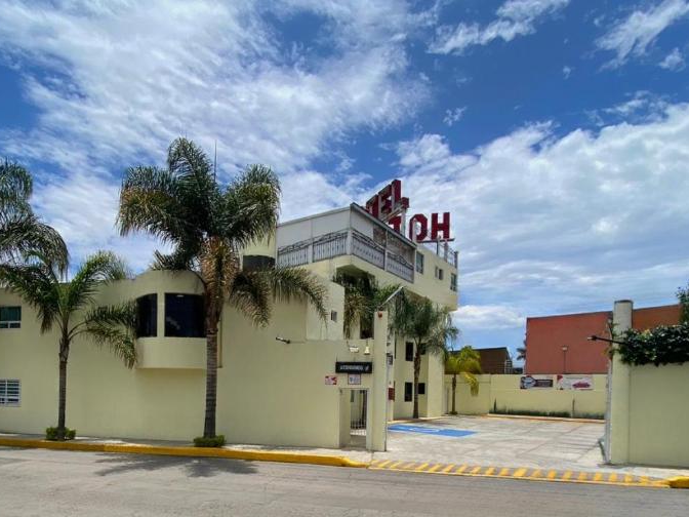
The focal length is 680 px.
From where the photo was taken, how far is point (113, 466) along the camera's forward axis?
1531cm

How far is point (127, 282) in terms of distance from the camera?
20.9 m

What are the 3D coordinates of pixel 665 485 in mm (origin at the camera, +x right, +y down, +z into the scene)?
(6497, 4606, 14304)

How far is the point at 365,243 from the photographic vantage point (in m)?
29.2

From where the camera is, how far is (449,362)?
41.1m

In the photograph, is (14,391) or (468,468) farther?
(14,391)

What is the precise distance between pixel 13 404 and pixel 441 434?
15.2m

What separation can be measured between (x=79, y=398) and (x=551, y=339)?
35594 mm

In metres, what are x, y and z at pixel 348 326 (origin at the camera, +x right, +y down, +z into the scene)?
(0.12, 2.54, 25.47)

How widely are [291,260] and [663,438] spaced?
55.4 feet

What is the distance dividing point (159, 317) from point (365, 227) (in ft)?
48.6

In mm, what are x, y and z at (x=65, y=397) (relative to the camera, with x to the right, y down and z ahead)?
(-8337, 4148, 19890)

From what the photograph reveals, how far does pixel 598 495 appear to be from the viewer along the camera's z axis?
12876 millimetres

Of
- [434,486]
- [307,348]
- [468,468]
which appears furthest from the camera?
[307,348]

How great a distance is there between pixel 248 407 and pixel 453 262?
26.7 m

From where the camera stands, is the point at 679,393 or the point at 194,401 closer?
the point at 679,393

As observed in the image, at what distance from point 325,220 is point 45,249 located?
1434cm

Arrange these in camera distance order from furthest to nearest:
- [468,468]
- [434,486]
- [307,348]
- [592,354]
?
[592,354], [307,348], [468,468], [434,486]

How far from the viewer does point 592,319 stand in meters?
45.9

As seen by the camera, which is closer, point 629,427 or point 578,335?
point 629,427

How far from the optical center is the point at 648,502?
12372 millimetres

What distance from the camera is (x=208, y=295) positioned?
18.5m

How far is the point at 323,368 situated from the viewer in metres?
19.1
